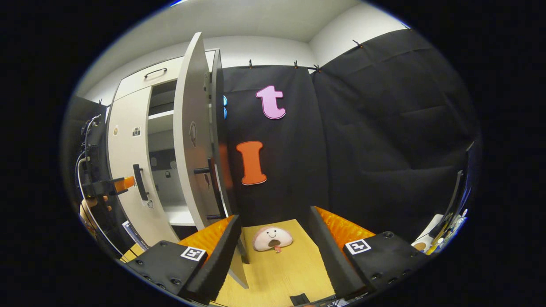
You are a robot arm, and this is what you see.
Question: How far off is the spot at (303, 180) from whoever took this picture, in millimeters?
Answer: 645

Question: Of the two, the spot at (275, 58) and the spot at (285, 204), which one is farther back?
Answer: spot at (275, 58)

Question: depth of the spot at (310, 49)
Use millimeters.
Answer: 965

Question: The spot at (262, 250) vs the spot at (306, 175), which is nearer the lens?
Answer: spot at (262, 250)

